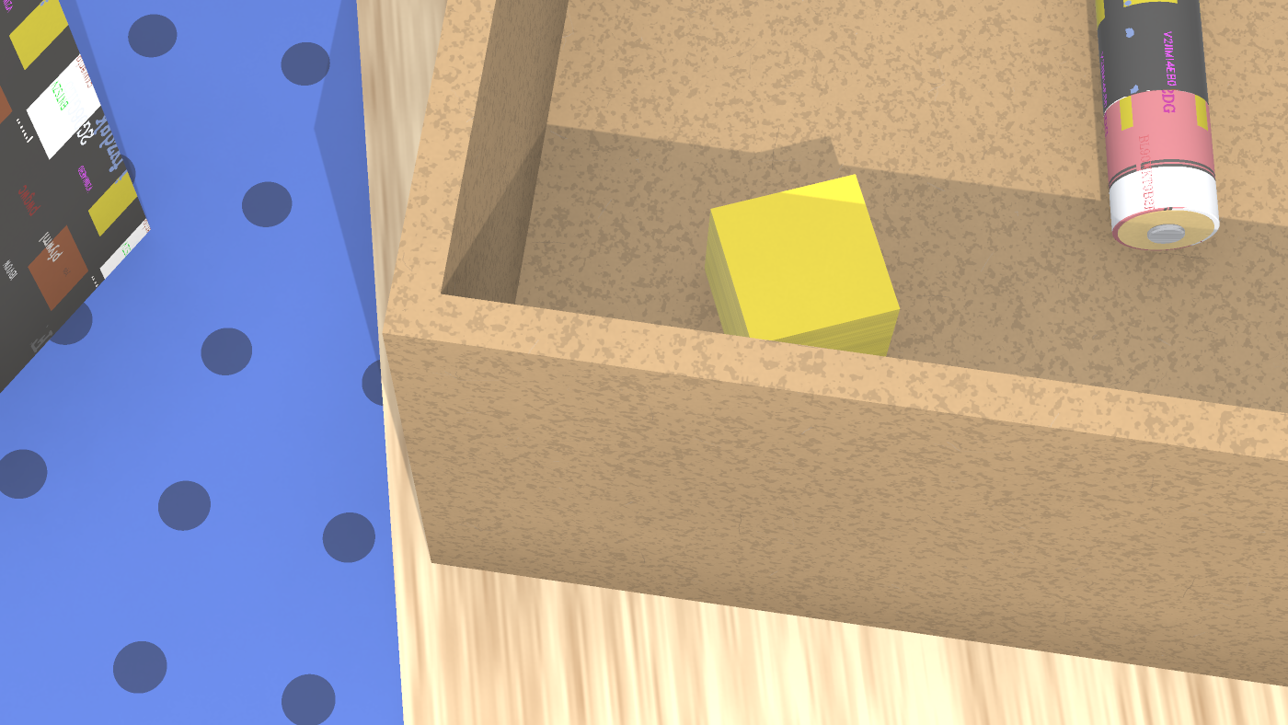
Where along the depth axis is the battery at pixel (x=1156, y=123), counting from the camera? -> 50.0 centimetres
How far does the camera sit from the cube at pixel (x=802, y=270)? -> 47.9 centimetres
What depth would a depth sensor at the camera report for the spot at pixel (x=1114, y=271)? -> 51.1 centimetres
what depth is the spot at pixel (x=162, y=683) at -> 48.1 centimetres
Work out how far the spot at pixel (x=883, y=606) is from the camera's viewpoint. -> 47.3 centimetres
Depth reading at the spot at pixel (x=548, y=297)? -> 50.7 centimetres
